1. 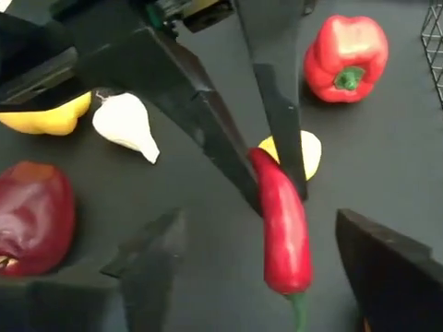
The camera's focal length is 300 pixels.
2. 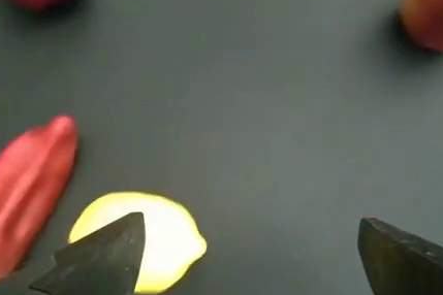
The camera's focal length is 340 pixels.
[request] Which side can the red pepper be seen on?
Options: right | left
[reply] left
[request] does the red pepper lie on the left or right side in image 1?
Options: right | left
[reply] right
